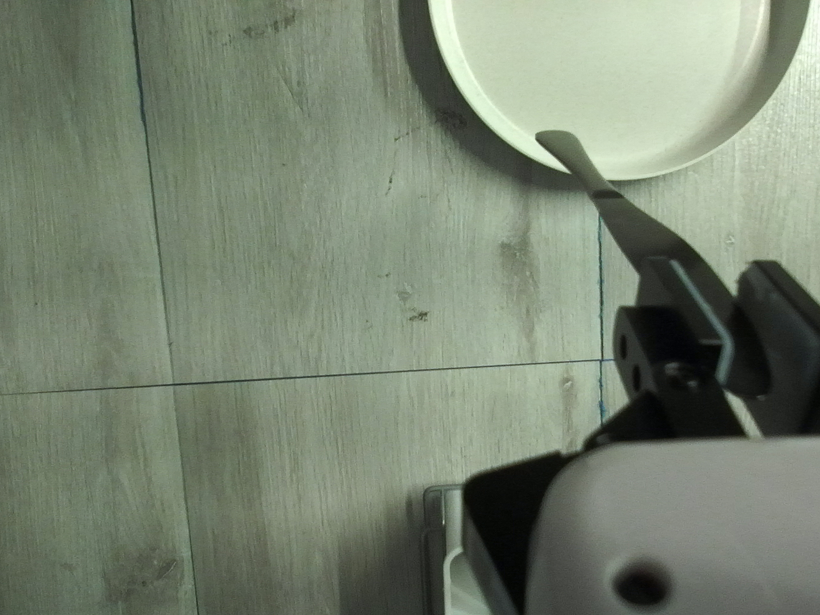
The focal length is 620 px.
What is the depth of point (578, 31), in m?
0.416
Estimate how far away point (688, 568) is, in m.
0.067
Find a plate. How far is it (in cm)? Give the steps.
Location: (618, 68)
Endpoints: (459, 90), (774, 90)
Size in the image = 774 − 459 = 315 px
True size ≈ 21.1 cm
Distance from the camera = focal length × true size ÷ size in the image = 620 × 21.1 ÷ 315 = 41.5 cm
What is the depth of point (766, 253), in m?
0.445
